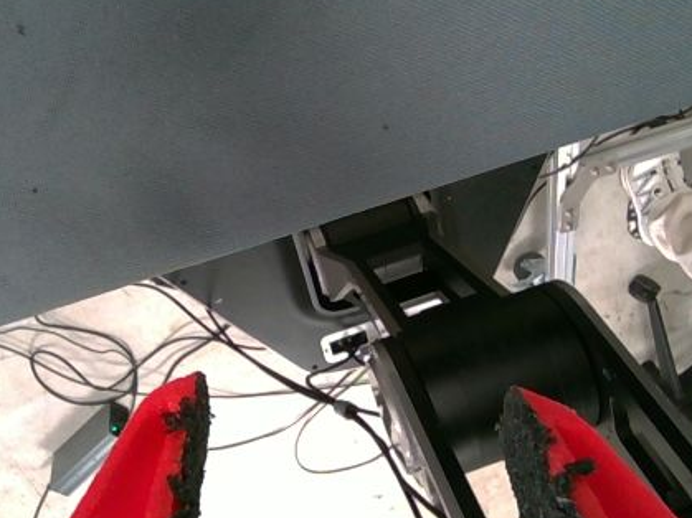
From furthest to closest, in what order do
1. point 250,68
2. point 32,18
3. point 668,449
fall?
point 668,449, point 250,68, point 32,18

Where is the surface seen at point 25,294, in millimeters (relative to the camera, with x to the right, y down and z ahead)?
(-99, 11, 191)

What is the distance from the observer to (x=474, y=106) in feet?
0.664

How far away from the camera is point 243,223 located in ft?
0.659

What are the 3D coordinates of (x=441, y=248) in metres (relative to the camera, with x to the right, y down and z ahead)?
(0.108, -0.012, 0.747)

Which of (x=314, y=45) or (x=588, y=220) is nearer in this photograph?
(x=314, y=45)

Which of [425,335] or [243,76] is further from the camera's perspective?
[425,335]

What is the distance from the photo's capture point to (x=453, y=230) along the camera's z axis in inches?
36.98

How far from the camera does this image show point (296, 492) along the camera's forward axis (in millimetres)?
1630

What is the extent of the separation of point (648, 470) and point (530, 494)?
1.433 feet

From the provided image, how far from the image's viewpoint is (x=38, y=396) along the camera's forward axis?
4.160ft

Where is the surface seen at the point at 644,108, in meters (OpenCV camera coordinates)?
(0.100, -0.051, 0.221)

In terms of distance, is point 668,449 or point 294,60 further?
point 668,449

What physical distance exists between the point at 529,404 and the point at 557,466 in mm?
11

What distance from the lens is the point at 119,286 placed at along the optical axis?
0.654 ft

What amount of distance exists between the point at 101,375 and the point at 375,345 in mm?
943

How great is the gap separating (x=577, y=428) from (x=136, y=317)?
1229mm

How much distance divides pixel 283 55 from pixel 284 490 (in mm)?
1585

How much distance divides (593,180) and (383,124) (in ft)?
3.624

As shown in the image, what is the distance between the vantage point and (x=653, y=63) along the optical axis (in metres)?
0.213

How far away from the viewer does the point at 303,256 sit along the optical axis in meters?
0.882

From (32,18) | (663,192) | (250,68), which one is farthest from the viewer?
(663,192)

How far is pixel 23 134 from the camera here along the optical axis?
16.7 centimetres
